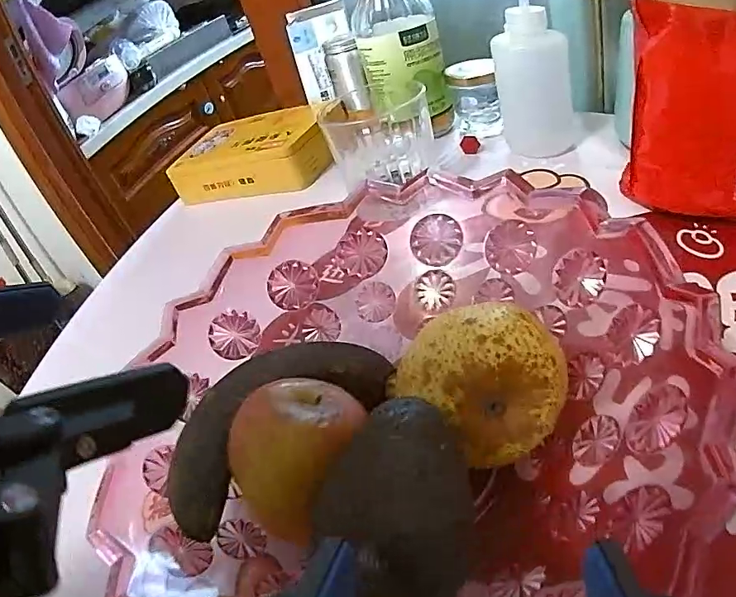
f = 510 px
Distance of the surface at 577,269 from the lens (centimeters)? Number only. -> 22.8
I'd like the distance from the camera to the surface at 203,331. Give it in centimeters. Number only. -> 27.0
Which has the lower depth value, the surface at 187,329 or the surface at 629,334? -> surface at 629,334
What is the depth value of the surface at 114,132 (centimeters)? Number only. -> 116.4
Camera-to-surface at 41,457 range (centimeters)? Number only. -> 8.2
